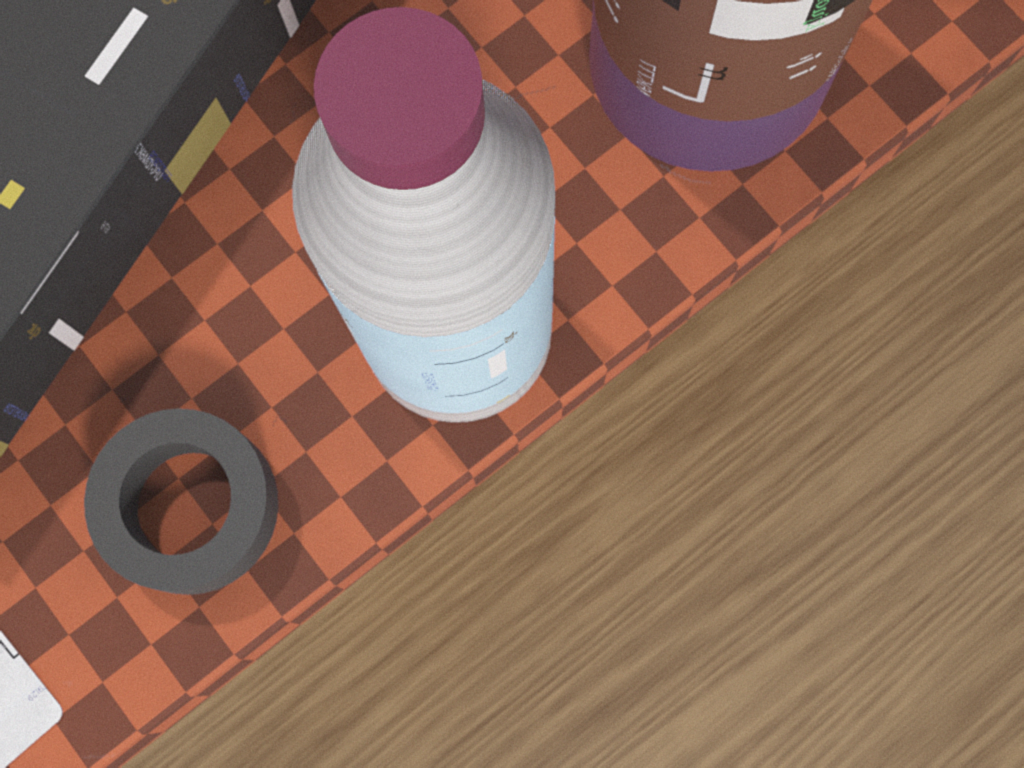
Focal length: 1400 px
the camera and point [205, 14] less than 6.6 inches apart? No
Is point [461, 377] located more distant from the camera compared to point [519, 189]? Yes
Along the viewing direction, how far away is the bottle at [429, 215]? About 10.7 inches
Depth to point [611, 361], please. About 16.6 inches
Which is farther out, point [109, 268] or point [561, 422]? Point [561, 422]
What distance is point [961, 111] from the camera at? About 47.4 inches
